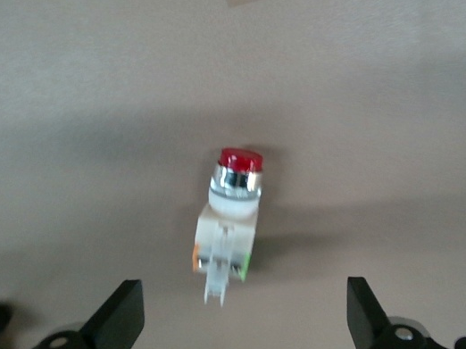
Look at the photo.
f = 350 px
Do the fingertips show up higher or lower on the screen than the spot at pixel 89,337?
higher
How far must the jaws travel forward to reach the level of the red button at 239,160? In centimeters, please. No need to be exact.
2 cm
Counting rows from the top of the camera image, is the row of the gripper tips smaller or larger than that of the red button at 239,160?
larger
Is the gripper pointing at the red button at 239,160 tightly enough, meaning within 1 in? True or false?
false
